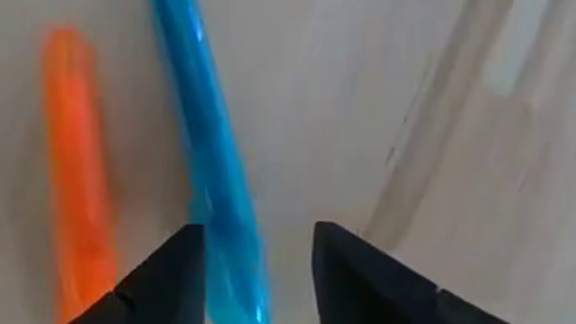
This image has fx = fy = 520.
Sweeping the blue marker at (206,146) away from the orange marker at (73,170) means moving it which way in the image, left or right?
right
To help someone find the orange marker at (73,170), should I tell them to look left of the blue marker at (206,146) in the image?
yes
